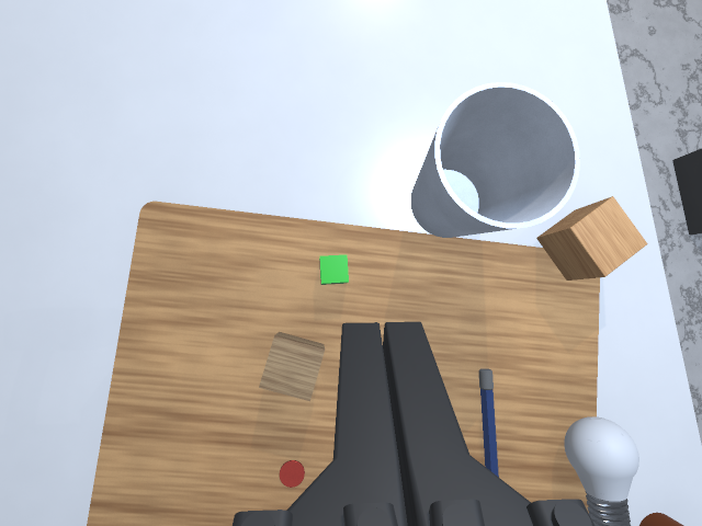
what depth is the cube at (292, 366) at
Use cm. Tell me briefly.
=> 25.3 centimeters, roughly.
How far from the camera would you say the pencil at (488, 420) is (cm)? Answer in a sentence.
=> The camera is 28.6 centimeters from the pencil at (488, 420).
Tell me the distance from the viewpoint to the bulb at (603, 467). Use cm. Tell me briefly.
=> About 25.8 centimeters.
